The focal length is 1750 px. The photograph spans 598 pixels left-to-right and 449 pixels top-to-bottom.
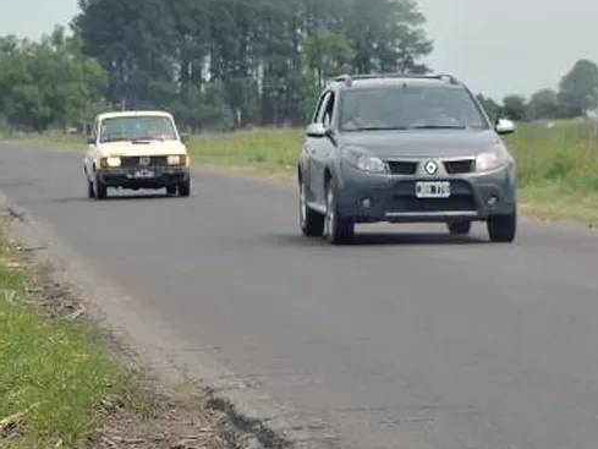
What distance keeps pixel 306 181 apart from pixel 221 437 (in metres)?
12.2

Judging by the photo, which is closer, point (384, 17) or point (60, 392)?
point (60, 392)

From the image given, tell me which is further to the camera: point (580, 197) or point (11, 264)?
point (580, 197)

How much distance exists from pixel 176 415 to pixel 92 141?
25035mm

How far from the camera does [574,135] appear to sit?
37356mm

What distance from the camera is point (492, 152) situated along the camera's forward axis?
18205 millimetres

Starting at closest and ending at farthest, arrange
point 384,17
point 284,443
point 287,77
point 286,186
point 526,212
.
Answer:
point 284,443, point 526,212, point 286,186, point 384,17, point 287,77

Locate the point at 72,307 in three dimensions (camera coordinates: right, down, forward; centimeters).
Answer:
(-173, 64, 1336)

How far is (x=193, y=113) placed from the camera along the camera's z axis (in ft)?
255

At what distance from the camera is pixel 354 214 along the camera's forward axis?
18.1m

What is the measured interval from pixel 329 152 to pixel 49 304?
5725 mm

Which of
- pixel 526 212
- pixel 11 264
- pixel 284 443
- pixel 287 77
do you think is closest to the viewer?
pixel 284 443

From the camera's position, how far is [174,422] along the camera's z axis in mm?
8491

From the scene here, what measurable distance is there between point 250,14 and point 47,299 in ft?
153

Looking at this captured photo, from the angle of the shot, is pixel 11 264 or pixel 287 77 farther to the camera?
pixel 287 77

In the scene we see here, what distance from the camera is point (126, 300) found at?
13881 mm

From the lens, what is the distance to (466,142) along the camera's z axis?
59.9 ft

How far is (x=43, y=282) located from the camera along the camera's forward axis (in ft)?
51.1

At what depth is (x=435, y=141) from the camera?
18.1 meters

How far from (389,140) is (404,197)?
72cm

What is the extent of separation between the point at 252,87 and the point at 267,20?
12112 millimetres

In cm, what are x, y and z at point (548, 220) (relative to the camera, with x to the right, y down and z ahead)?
(341, -5, 2394)

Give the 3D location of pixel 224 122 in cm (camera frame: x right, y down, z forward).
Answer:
(-324, -441, 7616)
